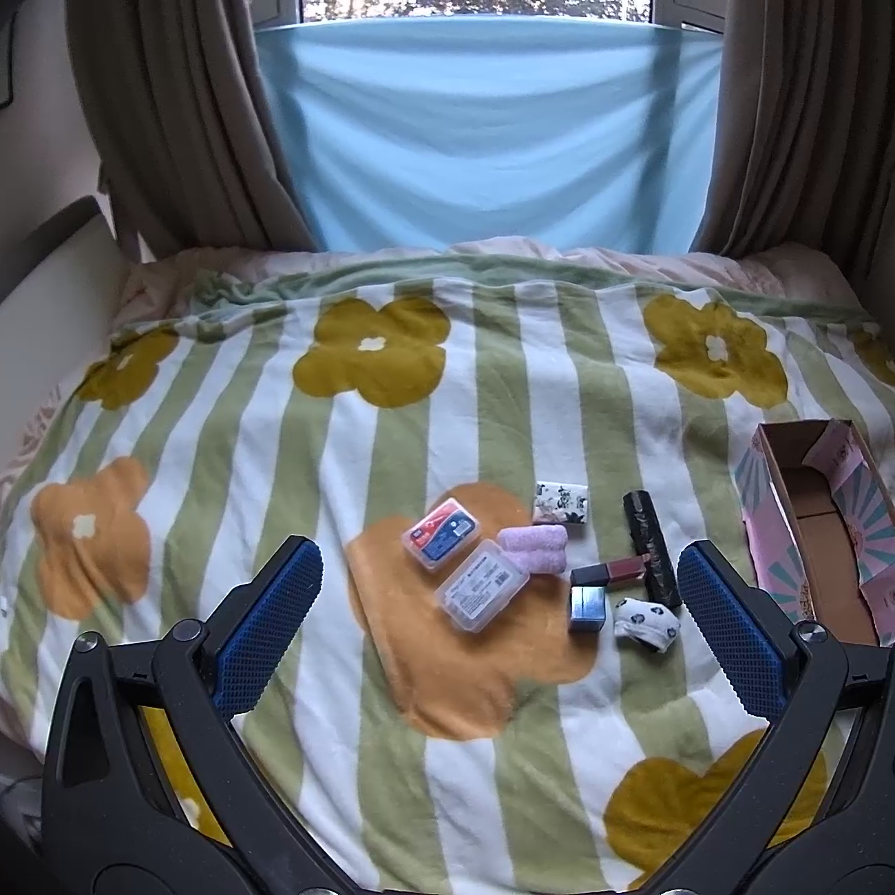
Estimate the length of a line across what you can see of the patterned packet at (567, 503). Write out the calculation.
Actual size ~ 6.1 cm
Edges: (535, 502), (586, 504)
Size in the image = sqrt((586 - 535)**2 + (504 - 502)**2) = 51 px
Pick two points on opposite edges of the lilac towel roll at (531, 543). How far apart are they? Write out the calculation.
Actual size ~ 5.3 cm
Edges: (531, 525), (531, 575)
Size in the image = 575 - 525 = 50 px
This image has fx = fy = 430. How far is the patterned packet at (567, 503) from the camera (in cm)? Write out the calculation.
Distance from the camera = focal length * actual size / size in the image = 430 * 6.1 / 51 = 51.4 cm
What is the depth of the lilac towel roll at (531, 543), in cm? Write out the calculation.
Distance from the camera = focal length * actual size / size in the image = 430 * 5.3 / 50 = 45.6 cm
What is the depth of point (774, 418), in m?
0.532
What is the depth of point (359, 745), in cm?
29.9
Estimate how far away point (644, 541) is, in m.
0.448
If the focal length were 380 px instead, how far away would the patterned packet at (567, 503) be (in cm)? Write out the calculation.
Distance from the camera = focal length * actual size / size in the image = 380 * 6.1 / 51 = 45.5 cm
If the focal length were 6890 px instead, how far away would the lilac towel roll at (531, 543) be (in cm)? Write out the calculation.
Distance from the camera = focal length * actual size / size in the image = 6890 * 5.3 / 50 = 730.3 cm
